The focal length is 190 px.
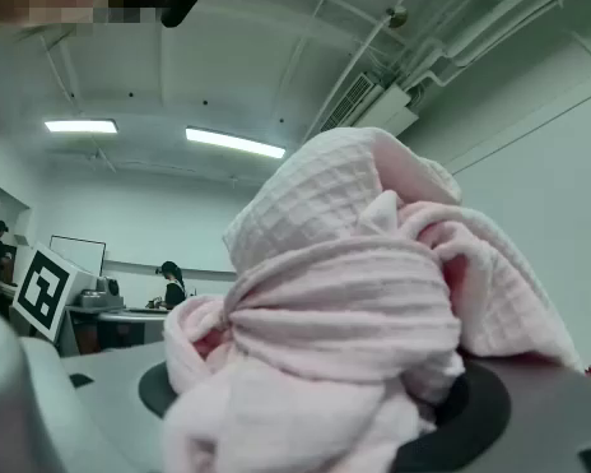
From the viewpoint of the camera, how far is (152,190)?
3.062 metres

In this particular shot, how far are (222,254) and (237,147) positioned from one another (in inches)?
71.84

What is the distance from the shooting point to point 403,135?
2100mm

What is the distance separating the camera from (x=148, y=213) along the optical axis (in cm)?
295.8

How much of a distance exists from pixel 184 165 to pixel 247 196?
1.283 metres

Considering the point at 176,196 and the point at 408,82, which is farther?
the point at 176,196

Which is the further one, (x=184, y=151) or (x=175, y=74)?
(x=184, y=151)

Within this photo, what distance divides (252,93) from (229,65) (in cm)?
46.1

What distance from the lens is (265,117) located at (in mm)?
2489

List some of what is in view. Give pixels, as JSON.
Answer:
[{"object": "bunched pink cloth", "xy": [335, 284]}]

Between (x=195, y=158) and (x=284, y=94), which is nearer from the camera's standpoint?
(x=284, y=94)

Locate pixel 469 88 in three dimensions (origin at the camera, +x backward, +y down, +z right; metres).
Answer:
(-1.183, -1.517, 1.733)

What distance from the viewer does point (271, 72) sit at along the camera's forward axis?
1.847 m

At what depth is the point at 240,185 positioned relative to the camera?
12.010 feet

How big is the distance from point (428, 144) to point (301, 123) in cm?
177.9

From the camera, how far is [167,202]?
3122mm

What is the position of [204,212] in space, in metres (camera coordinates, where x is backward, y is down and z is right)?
(-3.311, -0.427, -1.643)

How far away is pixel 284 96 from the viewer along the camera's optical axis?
216.4cm
